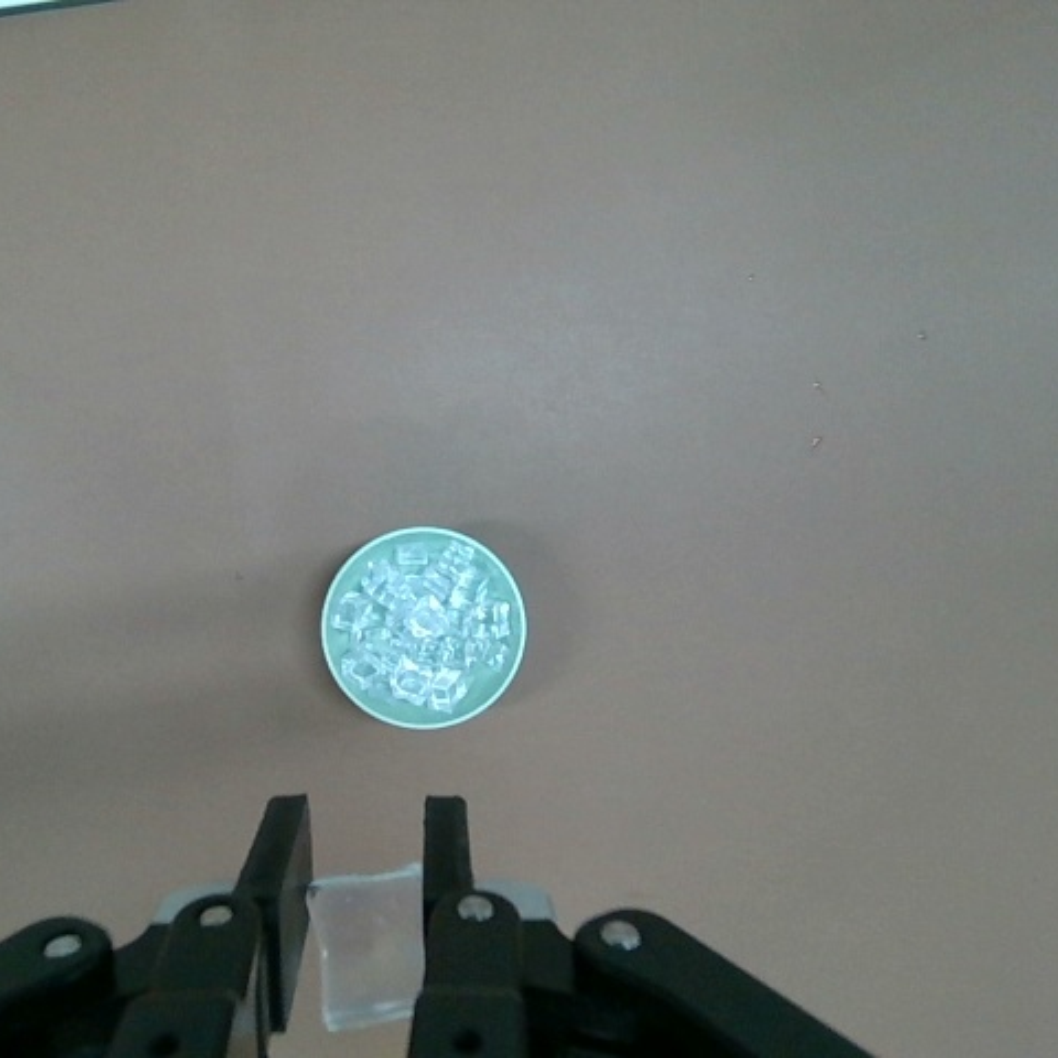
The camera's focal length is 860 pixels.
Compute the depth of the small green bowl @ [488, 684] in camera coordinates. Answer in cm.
57 cm.

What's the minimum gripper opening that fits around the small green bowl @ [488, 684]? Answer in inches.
5 in.

